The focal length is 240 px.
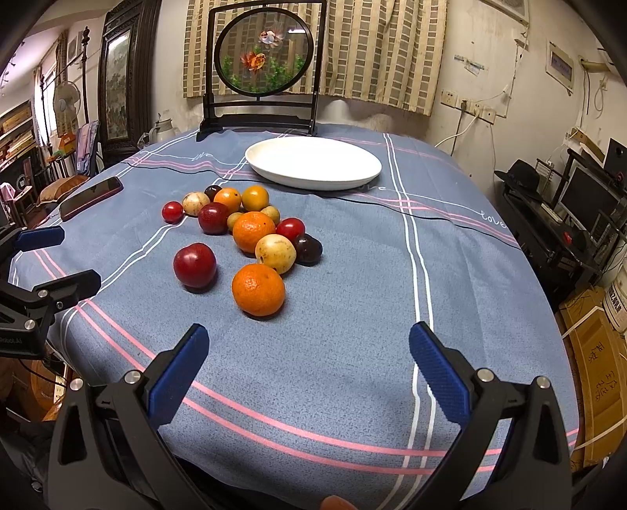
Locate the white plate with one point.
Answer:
(313,178)

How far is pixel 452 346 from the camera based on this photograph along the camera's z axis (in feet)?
0.57

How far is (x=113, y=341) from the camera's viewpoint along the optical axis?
140mm

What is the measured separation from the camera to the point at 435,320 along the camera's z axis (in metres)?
0.19

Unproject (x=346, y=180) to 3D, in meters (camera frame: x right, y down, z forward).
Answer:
(0.052, -0.111, 0.340)

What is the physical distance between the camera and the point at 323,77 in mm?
941

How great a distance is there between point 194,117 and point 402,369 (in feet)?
5.69

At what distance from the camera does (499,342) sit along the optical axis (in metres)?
0.17

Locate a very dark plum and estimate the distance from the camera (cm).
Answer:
[308,249], 23.8 cm

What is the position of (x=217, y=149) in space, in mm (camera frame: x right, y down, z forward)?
(-228, -262, 520)

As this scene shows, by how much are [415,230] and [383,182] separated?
0.15 meters

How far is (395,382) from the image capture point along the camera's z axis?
0.15m

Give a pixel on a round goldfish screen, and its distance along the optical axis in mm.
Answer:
(265,51), 487 mm

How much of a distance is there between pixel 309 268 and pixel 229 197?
141 mm

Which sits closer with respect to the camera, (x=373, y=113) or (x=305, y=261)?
(x=305, y=261)

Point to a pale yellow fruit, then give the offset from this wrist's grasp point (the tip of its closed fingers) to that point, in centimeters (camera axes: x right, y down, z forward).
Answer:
(276, 253), offset (-3.2, -3.9, 8.5)

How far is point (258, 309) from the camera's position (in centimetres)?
18.0

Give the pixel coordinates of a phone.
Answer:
(92, 197)

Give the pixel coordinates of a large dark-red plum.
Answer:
(195, 265)

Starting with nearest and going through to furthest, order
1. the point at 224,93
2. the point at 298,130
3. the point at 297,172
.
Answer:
the point at 297,172 → the point at 298,130 → the point at 224,93

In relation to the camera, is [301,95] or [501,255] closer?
[501,255]

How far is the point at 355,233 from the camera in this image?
0.29 metres

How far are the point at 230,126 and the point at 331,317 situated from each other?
0.69 m
